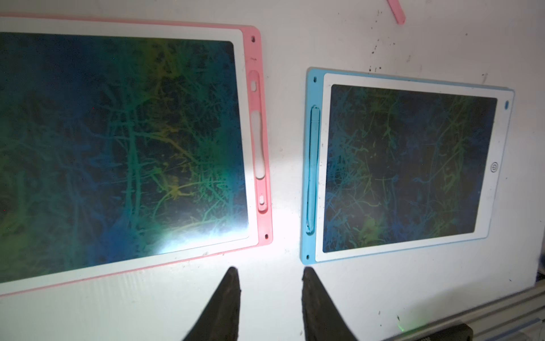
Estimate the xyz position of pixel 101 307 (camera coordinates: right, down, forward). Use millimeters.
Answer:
(-150, 114, 168)

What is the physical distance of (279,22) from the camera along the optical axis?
167 millimetres

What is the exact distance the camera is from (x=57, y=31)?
0.436ft

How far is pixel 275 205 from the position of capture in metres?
0.192

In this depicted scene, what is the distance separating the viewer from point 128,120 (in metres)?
0.150

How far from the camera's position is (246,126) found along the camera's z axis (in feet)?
0.566

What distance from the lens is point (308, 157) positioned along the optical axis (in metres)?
0.191

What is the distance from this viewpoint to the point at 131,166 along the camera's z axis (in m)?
0.155

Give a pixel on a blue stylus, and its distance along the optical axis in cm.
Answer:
(312,165), 19.2 cm

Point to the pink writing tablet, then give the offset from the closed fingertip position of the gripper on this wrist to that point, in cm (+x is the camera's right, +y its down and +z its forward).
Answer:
(259, 58), offset (-1.1, -14.0, 7.1)

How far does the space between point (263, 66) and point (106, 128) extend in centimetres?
13.5

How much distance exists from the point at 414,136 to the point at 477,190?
13.4 cm

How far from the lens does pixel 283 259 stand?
0.203 m

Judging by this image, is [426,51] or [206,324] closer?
[206,324]

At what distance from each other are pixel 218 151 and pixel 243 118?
3.5 centimetres

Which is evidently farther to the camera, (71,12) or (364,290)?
(364,290)

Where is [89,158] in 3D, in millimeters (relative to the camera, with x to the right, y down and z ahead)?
(-141, -8, 148)

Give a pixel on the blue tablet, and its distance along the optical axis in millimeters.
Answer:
(413,165), 222 millimeters

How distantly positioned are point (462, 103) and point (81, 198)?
397mm

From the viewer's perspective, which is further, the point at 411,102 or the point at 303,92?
the point at 411,102
